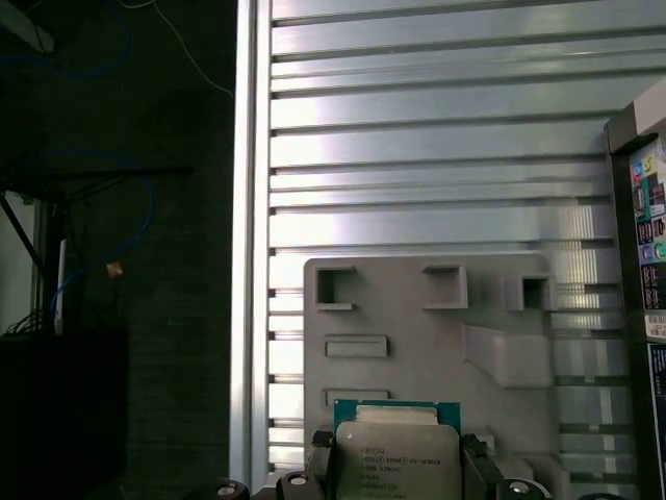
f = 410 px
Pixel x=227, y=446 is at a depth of 46.9 inches.
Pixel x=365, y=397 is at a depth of 14.2 inches.
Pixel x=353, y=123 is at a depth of 15.9 inches.
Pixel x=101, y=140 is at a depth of 53.0 inches.
